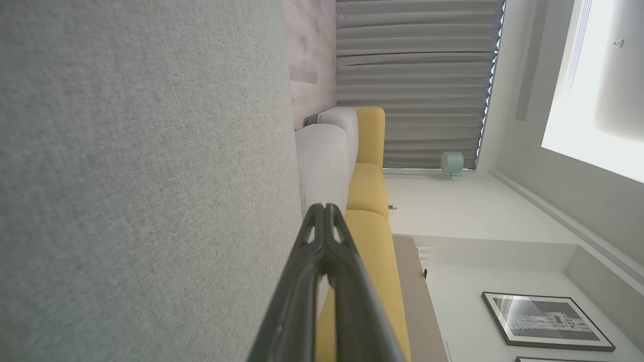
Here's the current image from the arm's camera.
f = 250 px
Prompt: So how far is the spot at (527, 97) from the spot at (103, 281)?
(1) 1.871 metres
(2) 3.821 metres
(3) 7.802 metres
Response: (2) 3.821 metres

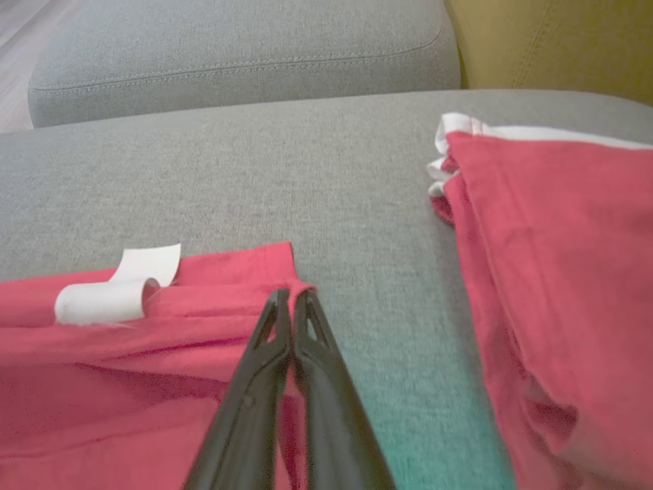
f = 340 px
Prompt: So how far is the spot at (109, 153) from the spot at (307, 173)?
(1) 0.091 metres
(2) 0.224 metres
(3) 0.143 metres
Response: (3) 0.143 metres

